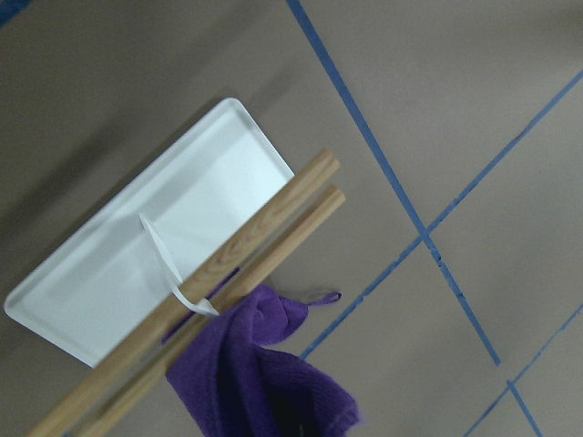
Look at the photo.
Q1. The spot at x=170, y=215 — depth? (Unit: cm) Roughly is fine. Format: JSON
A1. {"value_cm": 36}

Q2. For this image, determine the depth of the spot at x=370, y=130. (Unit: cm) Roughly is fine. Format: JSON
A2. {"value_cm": 42}

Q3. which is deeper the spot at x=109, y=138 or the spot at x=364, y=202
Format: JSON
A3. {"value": "spot at x=364, y=202"}

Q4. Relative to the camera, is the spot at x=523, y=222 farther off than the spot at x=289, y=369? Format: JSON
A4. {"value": true}

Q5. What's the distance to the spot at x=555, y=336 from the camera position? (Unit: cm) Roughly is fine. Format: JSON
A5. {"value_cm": 73}

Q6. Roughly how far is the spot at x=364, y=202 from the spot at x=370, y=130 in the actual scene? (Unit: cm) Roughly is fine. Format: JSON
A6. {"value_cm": 8}

